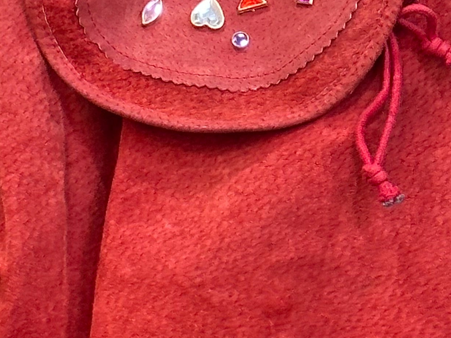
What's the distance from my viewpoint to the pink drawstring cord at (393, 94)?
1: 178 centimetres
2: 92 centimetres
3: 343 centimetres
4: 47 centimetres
2
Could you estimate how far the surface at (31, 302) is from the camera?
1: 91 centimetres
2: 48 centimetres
1
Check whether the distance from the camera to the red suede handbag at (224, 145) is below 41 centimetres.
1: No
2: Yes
1
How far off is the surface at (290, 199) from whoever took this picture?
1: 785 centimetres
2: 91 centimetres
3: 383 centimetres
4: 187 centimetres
2
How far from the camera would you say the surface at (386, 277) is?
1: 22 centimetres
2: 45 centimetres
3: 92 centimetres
3
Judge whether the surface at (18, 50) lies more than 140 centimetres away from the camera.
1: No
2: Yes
1
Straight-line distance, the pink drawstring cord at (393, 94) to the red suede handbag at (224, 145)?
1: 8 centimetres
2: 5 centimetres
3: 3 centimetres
1
